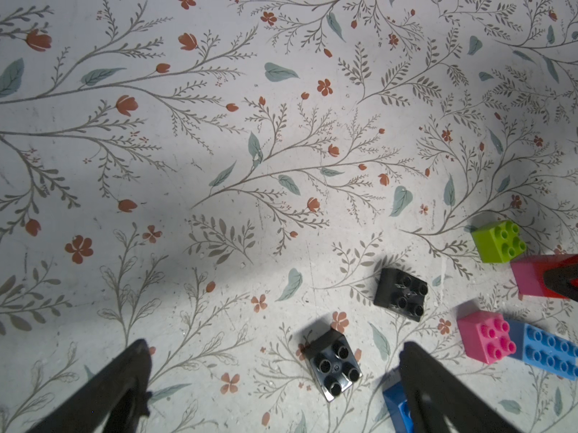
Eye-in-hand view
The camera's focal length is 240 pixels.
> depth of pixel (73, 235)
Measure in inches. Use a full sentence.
The camera sees pixel (73, 235) at a depth of 6.3 inches.
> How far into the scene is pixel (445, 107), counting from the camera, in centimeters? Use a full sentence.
The depth of pixel (445, 107) is 27.3 centimeters.
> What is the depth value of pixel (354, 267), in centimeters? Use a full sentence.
Seen from the camera, pixel (354, 267) lies at a depth of 21.3 centimeters.
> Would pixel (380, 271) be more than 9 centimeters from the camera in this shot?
Yes.
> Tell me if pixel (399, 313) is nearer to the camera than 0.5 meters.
Yes.
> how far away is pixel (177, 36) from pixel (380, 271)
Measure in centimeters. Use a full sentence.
The actual distance between pixel (380, 271) and pixel (177, 36) is close to 26.0 centimeters.
